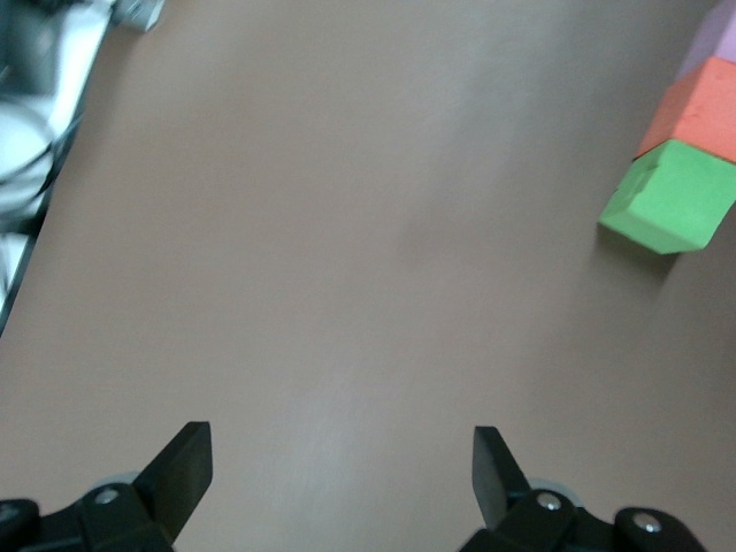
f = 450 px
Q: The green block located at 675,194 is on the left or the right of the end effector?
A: right
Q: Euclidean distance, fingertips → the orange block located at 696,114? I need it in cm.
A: I estimate 33.8 cm.
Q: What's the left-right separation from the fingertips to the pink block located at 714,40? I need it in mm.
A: That's 262 mm to the right.
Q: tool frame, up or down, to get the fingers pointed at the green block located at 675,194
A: Move the gripper up.
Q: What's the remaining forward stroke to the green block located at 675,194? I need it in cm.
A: Roughly 16.2 cm ahead of the tips.
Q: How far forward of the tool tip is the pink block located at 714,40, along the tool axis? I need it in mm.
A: Roughly 182 mm ahead of the tips.
